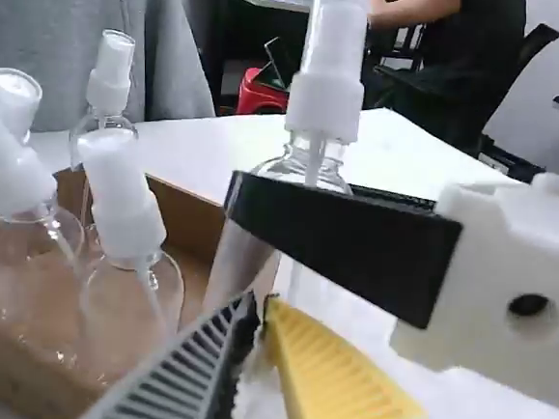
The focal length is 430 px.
### How far does the camera sit from the spot at (253, 76)? Use centimeters.
159.0

### What's the depth of the spot at (47, 237) in this frame? Use centimeters.
17.8

### What distance is the spot at (78, 177) from the camera at? Use centimeters.
32.2

### The spot at (489, 254) — depth? Use centimeters.
7.1

### Work out whether the spot at (10, 256) or the spot at (296, 224) is the more distant one.
spot at (10, 256)

### How far back from the lens is the spot at (185, 401)? Use centimeters.
8.3

